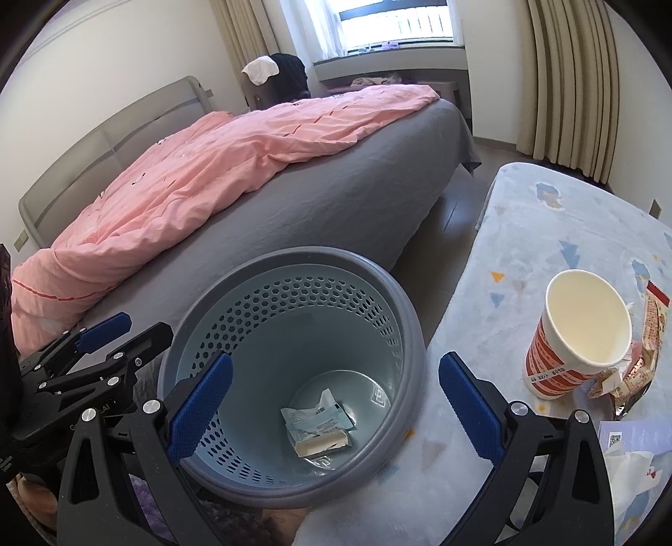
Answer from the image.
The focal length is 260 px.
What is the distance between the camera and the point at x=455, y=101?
58 inches

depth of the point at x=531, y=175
13 inches

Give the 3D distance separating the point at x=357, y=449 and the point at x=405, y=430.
10 inches

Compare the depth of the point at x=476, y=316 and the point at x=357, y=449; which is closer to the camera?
the point at x=476, y=316

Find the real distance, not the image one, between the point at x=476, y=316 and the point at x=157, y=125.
92 inches

